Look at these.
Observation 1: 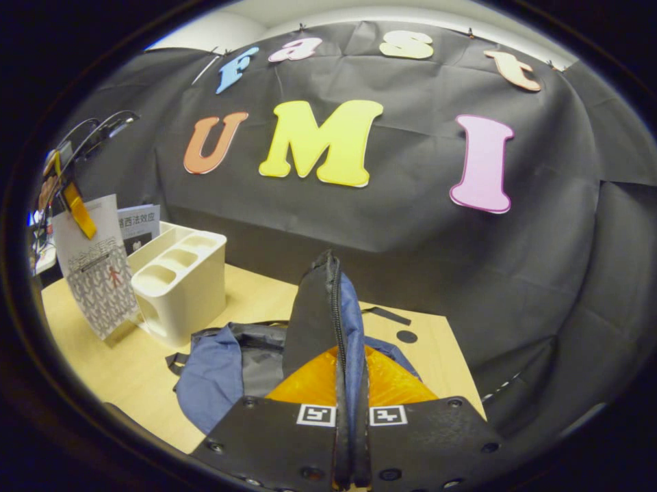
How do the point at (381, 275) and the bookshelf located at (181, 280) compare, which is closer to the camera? bookshelf located at (181, 280)
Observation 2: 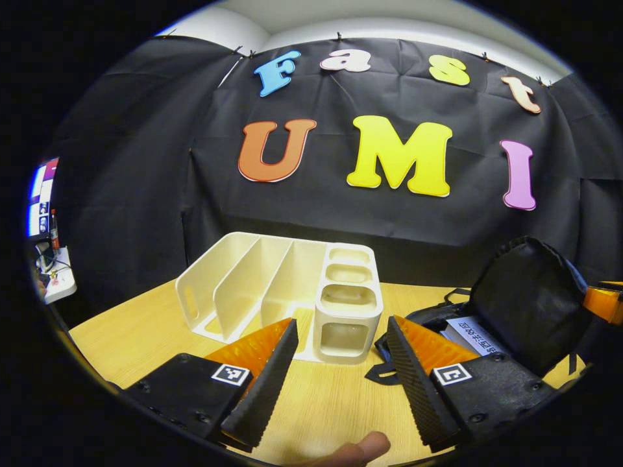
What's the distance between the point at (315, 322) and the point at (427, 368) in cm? 21.1
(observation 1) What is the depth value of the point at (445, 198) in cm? 48.4
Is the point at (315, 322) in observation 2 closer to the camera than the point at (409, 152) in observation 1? Yes.
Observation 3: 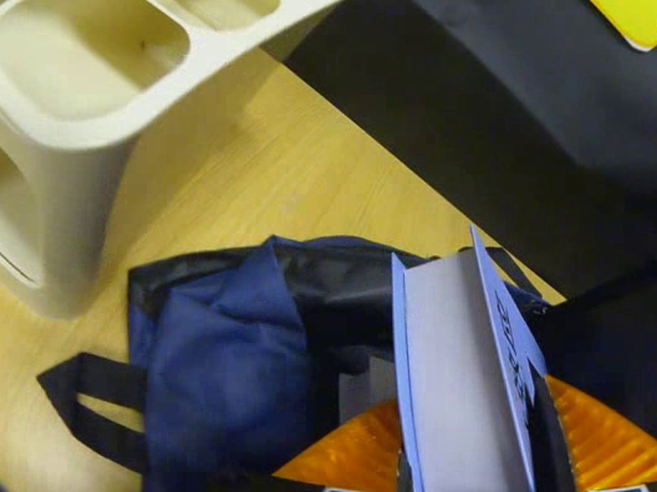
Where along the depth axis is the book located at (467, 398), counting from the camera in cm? 10.4
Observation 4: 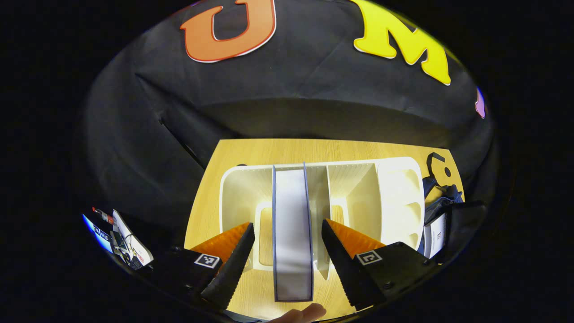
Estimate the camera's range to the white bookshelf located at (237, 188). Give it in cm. 22.7
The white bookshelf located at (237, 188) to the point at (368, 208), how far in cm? 23.7
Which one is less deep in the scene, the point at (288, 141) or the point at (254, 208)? point at (254, 208)
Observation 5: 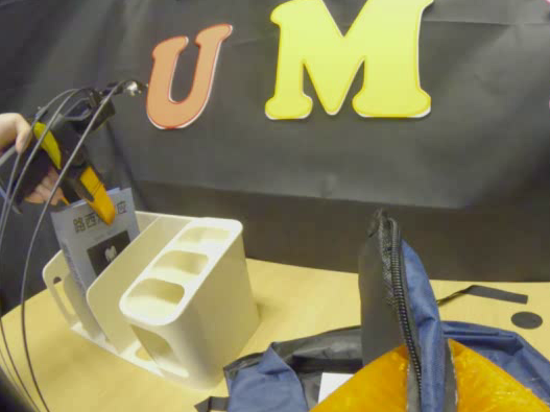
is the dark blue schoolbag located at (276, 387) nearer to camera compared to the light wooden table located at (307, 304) Yes.
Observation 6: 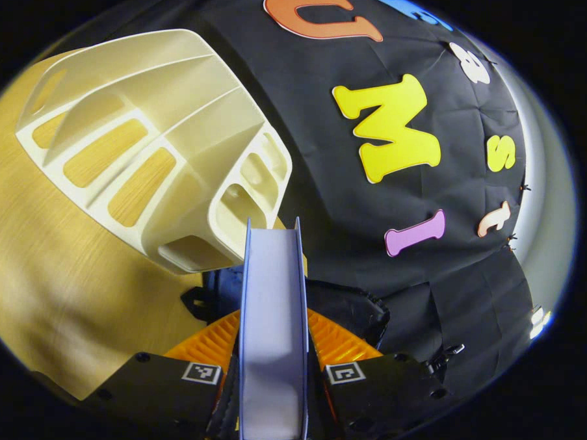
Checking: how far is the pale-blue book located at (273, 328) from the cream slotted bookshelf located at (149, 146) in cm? 35.2
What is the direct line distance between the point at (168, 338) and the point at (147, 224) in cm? 18.0
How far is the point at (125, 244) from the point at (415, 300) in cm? 105.9
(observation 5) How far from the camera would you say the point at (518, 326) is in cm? 40.2
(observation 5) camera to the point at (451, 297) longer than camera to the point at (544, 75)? Yes.
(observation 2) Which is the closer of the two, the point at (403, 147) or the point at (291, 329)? point at (291, 329)
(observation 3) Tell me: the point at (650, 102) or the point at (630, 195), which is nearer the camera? point at (650, 102)
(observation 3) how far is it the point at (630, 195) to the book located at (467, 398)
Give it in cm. 46.4
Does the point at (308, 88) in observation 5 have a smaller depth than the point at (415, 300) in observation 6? Yes.
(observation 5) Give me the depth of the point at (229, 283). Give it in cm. 46.3
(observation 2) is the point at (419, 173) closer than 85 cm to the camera Yes.
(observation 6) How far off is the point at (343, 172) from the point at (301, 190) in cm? 14.4
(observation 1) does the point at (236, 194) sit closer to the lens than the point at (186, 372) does No.
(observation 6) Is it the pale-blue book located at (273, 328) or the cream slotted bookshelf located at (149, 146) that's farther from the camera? cream slotted bookshelf
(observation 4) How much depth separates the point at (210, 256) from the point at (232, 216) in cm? 14.1
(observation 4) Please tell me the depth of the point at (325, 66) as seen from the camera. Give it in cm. 24.6
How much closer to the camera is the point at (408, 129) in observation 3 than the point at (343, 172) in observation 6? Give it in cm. 12.4
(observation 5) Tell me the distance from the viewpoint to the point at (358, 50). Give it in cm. 58.0
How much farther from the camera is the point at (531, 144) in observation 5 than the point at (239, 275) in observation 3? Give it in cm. 21.9
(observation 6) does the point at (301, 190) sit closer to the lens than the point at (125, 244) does No.
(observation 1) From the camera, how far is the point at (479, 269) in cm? 49.4
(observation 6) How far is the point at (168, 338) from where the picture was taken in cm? 19.2
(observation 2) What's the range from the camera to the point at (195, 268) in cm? 34.5
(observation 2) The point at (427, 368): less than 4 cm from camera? No.
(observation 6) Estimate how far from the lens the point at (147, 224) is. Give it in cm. 22.7
